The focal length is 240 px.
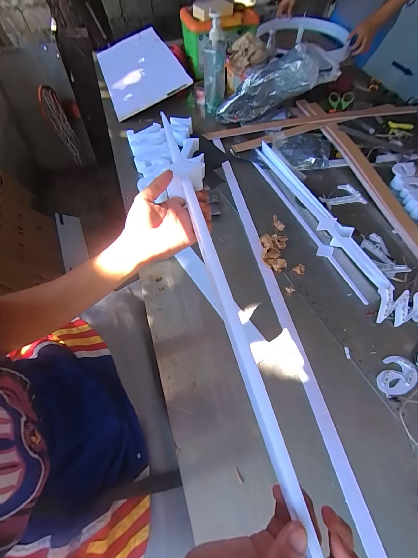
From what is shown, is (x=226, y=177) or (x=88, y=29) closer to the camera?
(x=226, y=177)

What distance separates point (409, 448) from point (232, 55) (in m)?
1.344

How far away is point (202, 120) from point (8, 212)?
1147 millimetres

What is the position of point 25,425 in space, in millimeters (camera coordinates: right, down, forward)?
(-207, 166, 272)

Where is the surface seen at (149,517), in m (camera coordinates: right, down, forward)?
(-0.094, 0.379, 0.383)

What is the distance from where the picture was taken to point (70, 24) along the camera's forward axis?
5.902 ft

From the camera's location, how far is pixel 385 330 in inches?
21.64

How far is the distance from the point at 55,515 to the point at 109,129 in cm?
109.7

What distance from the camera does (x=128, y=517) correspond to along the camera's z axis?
36.7 cm

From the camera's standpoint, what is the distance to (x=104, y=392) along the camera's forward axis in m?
0.413

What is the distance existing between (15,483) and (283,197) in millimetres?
802

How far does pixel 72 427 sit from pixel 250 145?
939 millimetres

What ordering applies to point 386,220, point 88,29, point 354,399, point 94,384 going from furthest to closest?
point 88,29 > point 386,220 > point 354,399 > point 94,384

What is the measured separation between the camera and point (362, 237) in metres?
0.676

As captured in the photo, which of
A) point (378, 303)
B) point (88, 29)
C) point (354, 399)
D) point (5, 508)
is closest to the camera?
point (5, 508)

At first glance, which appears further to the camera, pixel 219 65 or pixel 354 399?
pixel 219 65

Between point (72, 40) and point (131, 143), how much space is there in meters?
1.826

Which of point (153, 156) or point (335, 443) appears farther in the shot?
point (153, 156)

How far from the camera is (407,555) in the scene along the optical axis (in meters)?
0.375

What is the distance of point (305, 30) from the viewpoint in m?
1.344

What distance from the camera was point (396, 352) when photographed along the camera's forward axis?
0.523 meters

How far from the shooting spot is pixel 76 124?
1972 millimetres

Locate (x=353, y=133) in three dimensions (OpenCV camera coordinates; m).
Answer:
(0.510, -0.511, 0.848)
